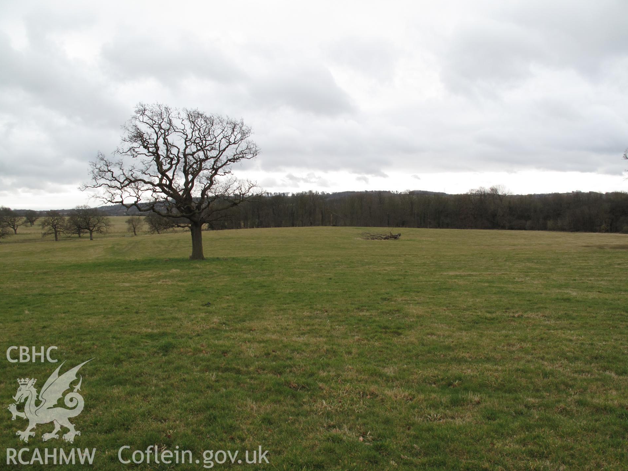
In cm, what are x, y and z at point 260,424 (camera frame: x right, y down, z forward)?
(-85, 301, 547)

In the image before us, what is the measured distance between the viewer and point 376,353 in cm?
848

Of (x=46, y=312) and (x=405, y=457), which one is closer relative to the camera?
(x=405, y=457)

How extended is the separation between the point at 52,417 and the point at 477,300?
45.9 feet

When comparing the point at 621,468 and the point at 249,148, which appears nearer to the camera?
the point at 621,468

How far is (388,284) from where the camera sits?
18.4 meters

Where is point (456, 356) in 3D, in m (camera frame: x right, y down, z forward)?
(3.42, 2.91, 8.27)

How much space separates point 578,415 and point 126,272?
24854mm

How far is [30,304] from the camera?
1409cm

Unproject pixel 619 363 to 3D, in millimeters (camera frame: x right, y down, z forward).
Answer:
(6771, 2853, 7634)

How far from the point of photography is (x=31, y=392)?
6507 millimetres

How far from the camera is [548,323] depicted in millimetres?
10923

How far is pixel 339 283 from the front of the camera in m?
18.7

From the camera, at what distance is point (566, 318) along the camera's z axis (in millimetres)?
11509

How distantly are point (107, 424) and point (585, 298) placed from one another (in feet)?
56.2

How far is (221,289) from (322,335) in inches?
354

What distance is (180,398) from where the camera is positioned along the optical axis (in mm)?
6268

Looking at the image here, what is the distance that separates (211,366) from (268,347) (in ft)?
5.44

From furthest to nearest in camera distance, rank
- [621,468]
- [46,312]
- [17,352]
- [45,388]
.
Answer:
[46,312]
[17,352]
[45,388]
[621,468]

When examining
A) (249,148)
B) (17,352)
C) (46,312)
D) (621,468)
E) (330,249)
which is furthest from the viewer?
(330,249)

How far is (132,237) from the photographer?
7546cm

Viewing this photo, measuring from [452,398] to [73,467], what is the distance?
594 centimetres

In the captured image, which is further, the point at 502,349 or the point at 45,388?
the point at 502,349
